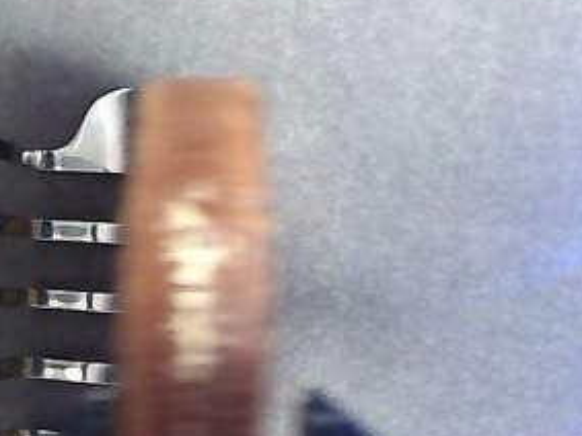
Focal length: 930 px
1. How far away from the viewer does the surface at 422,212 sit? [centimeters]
Its depth is about 25.2cm.
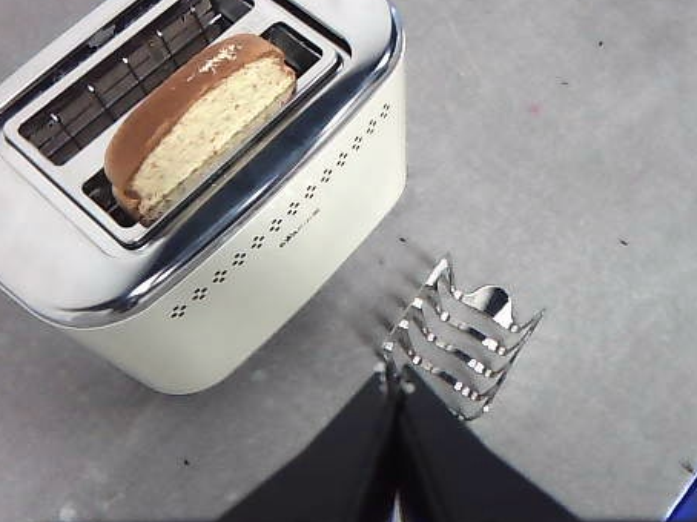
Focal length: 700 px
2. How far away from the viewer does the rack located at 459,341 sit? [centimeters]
Its depth is about 49.4cm.
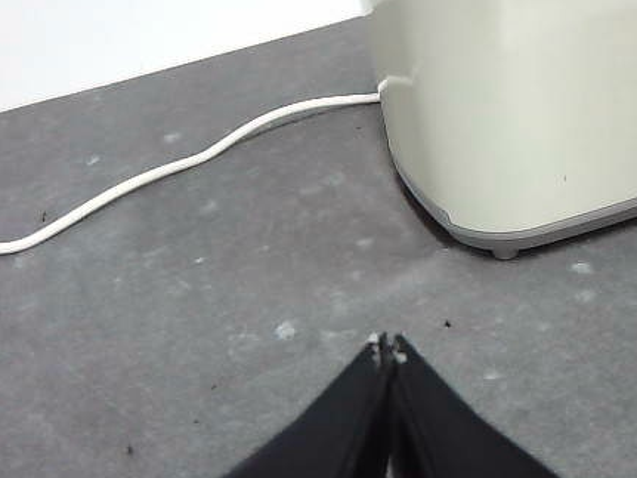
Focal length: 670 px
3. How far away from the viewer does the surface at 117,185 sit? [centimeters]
Its depth is about 51.7cm.
